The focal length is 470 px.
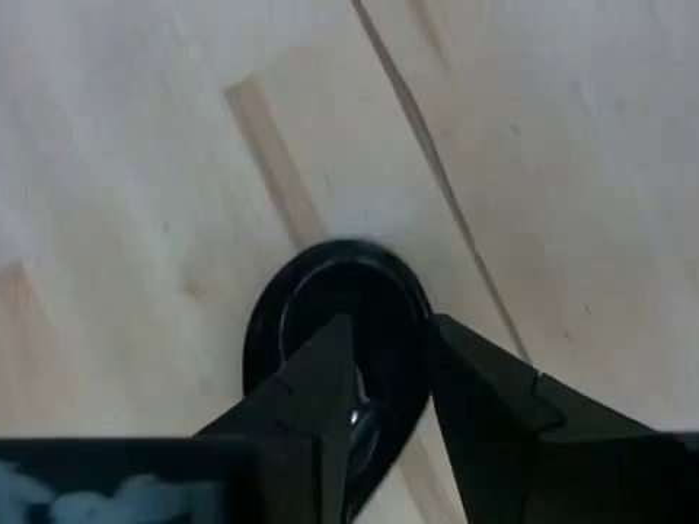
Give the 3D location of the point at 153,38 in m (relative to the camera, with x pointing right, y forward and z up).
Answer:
(-0.058, 0.139, 0.066)

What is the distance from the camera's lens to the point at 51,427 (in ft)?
0.526

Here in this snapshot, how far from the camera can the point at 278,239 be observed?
0.136 meters

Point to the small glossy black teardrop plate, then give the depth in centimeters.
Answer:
(391,323), 12.7 centimeters

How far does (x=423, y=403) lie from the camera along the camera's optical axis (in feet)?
0.422

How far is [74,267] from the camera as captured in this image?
0.152m

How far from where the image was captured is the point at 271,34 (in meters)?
0.131

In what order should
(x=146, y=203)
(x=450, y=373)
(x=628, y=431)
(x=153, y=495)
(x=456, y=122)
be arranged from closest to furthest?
(x=153, y=495)
(x=628, y=431)
(x=450, y=373)
(x=456, y=122)
(x=146, y=203)

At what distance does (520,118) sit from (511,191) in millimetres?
18

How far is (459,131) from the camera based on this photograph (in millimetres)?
123

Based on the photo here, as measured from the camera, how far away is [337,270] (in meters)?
0.128

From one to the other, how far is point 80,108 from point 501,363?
0.470ft

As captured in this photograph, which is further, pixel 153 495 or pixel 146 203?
pixel 146 203

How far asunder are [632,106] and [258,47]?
0.099m

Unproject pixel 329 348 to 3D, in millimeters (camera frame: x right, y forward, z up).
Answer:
(-3, 85, -15)

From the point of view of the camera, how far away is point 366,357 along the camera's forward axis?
5.05 inches

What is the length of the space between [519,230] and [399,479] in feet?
0.253

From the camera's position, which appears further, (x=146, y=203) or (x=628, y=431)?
(x=146, y=203)
